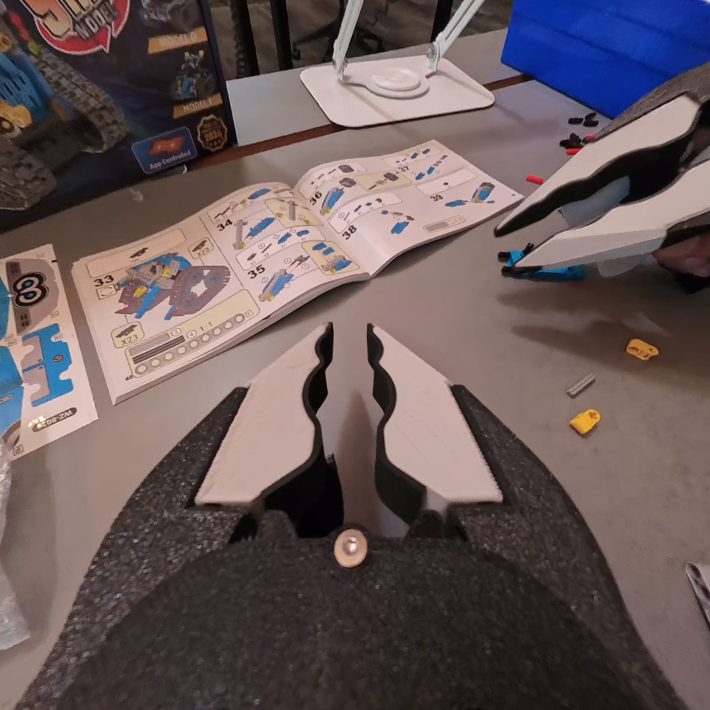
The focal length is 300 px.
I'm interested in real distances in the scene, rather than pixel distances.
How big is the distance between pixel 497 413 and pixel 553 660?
15.3cm

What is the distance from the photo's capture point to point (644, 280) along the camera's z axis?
0.789ft

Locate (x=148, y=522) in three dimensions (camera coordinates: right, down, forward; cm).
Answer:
(-4.1, 3.3, 5.9)

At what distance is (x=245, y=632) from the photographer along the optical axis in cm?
4.2

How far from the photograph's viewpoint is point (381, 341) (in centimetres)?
11.9

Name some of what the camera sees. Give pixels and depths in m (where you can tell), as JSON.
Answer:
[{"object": "sticker sheet", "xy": [38, 345], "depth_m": 0.190}, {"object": "blue assembly", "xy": [549, 273]}, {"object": "blue bin", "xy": [614, 50], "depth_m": 0.343}, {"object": "dark set box", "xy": [96, 77], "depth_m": 0.211}, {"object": "open instruction booklet", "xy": [288, 246], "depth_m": 0.219}, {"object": "grey pin", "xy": [581, 385], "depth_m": 0.189}]

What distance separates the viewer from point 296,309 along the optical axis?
207 millimetres

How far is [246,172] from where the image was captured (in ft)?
0.958

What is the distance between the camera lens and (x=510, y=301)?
0.735 ft

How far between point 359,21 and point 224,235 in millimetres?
3272

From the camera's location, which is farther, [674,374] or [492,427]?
[674,374]

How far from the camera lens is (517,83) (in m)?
0.418

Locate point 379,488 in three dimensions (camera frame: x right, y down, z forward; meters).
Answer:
(0.006, 0.036, 0.080)

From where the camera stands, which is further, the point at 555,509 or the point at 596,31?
the point at 596,31

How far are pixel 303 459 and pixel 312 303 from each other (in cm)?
16.0

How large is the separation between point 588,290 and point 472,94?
33.1cm

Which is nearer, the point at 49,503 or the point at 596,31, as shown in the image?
the point at 49,503

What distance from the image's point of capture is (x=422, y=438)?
3.03 inches
